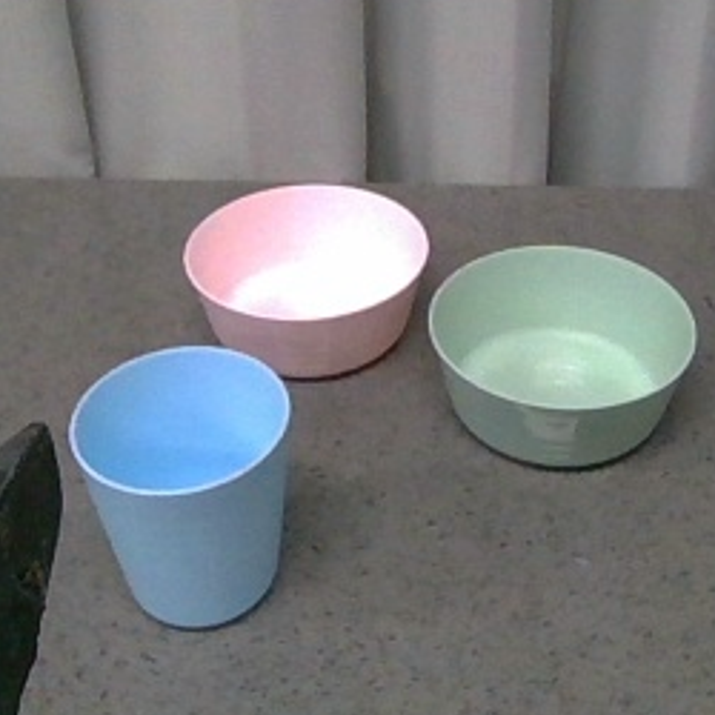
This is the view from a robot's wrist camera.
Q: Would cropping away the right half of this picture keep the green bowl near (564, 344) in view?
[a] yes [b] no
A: b
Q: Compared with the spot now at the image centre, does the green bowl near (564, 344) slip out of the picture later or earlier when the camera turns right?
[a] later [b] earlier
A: a
